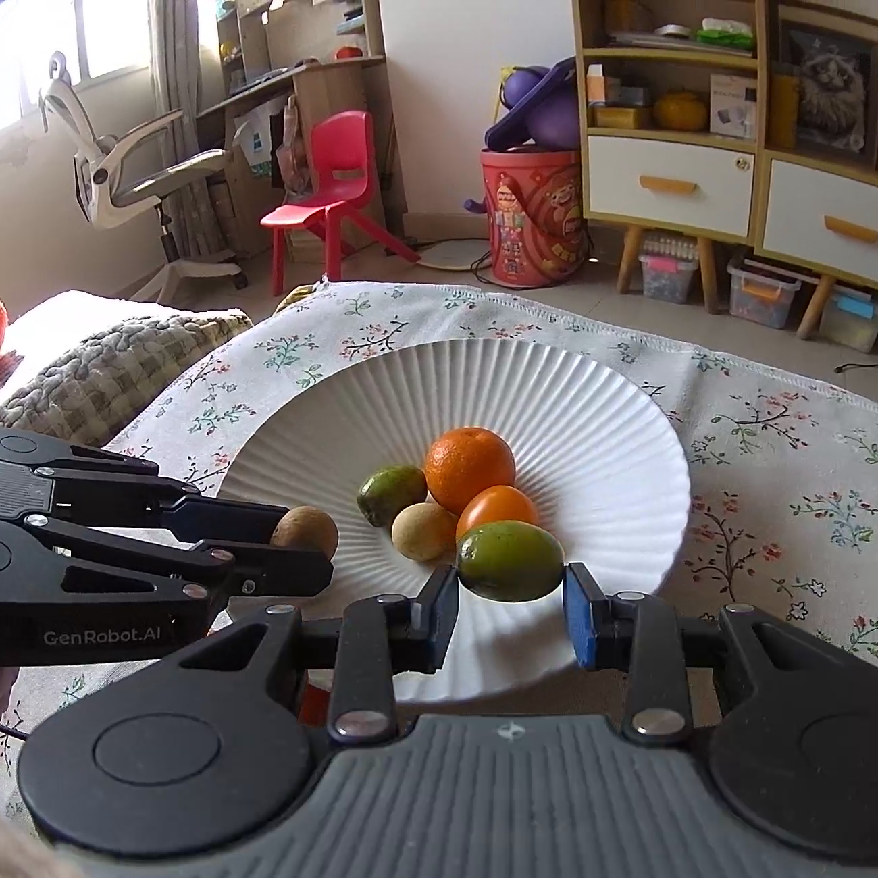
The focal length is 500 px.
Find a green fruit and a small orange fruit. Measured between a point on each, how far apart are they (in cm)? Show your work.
Green fruit: at (511, 562), depth: about 13.6 cm
Small orange fruit: at (466, 461), depth: about 21.4 cm
Offset across the image: about 3.3 cm
Depth offset = 21.4 - 13.6 = 7.8 cm
Straight-line distance = sqrt(offset across the image^2 + depth offset^2) = sqrt(3.3^2 + 7.8^2) = 8.5 cm
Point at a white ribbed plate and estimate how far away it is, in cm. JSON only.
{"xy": [601, 461], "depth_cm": 22.7}
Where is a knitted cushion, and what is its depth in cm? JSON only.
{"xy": [83, 398], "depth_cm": 32.0}
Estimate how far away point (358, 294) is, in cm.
40.4
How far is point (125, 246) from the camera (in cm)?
133.9
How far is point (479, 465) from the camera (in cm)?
21.4
